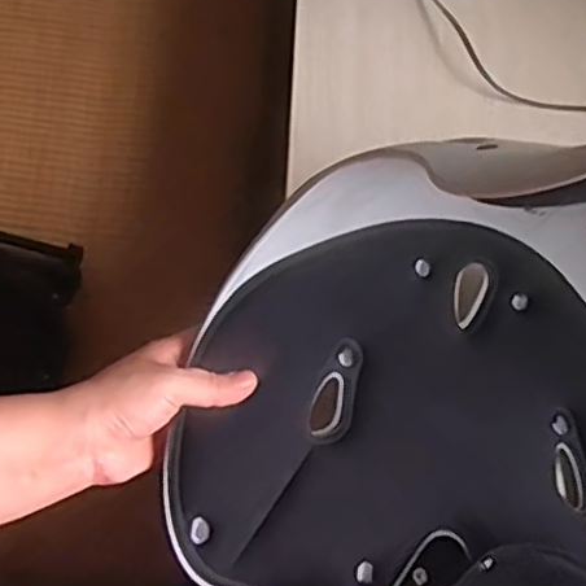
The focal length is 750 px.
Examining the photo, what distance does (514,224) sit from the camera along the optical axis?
0.605 m

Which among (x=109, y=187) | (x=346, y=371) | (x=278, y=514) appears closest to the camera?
(x=278, y=514)

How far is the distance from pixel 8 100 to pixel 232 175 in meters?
0.333

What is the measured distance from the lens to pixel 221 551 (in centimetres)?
48.3

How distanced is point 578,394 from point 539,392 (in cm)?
3.2

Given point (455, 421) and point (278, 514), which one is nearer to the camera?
point (278, 514)

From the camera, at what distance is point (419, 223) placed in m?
0.591

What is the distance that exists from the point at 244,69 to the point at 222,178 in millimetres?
160

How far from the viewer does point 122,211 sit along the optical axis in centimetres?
100.2

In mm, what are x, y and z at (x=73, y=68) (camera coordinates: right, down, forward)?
(-316, -322, 1021)

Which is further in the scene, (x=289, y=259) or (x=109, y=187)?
(x=109, y=187)

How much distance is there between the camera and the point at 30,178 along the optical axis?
3.166ft

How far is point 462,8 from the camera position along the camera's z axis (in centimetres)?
74.6

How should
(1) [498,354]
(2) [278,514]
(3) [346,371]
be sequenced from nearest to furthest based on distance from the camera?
(2) [278,514]
(3) [346,371]
(1) [498,354]

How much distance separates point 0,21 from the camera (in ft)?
3.302

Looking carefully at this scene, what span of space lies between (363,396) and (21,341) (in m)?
0.455

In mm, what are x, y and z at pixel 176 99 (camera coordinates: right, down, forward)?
(-164, -275, 1028)

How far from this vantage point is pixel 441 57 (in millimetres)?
737

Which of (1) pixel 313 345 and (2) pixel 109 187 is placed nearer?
(1) pixel 313 345

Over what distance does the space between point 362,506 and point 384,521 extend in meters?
0.020

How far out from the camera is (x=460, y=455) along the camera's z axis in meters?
0.597

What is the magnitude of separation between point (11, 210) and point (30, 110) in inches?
5.93

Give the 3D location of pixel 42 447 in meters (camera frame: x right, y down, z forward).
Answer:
(-0.144, 0.087, 0.434)
